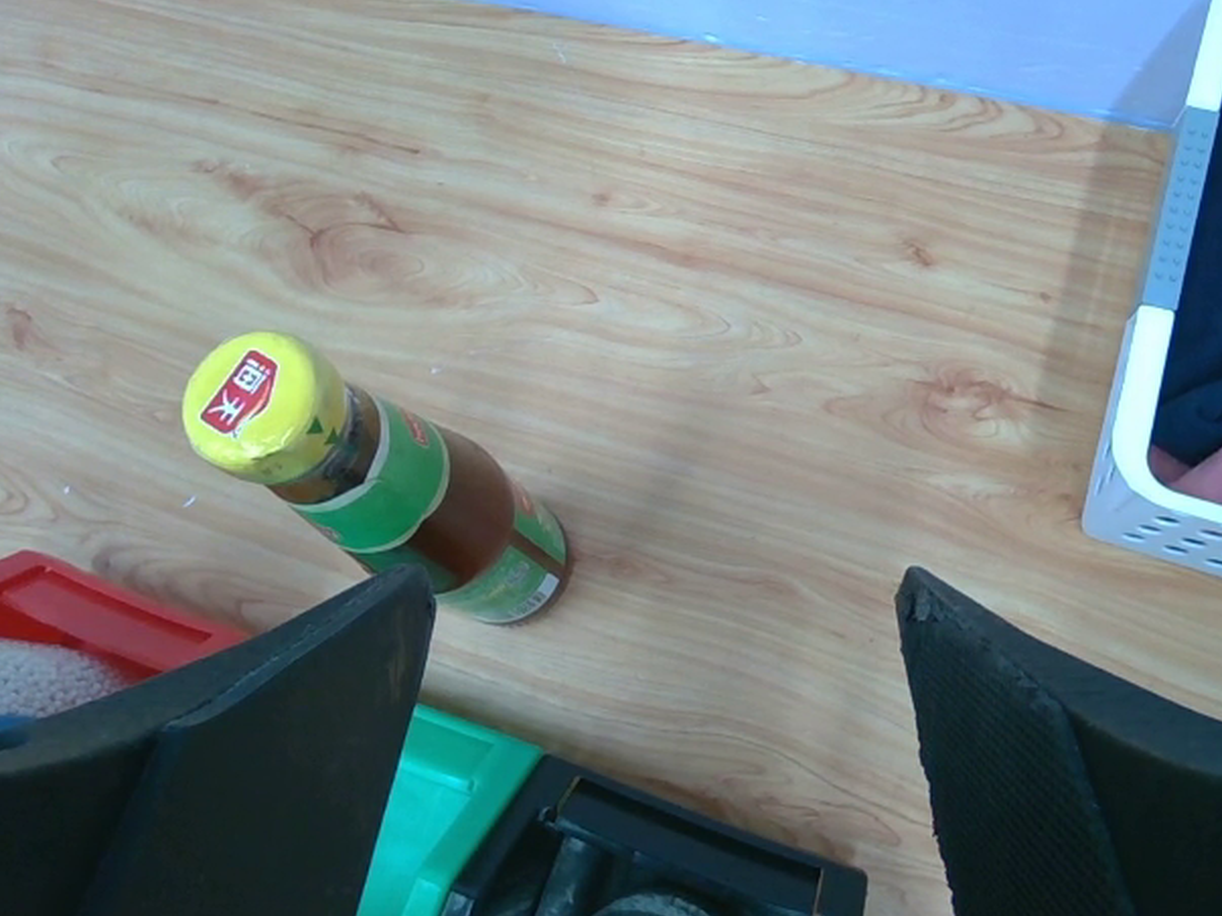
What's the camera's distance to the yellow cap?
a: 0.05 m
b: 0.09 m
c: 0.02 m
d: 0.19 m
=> d
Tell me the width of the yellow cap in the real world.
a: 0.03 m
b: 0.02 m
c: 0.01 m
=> a
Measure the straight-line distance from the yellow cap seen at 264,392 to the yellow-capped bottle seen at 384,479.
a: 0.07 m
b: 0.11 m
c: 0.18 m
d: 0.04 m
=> d
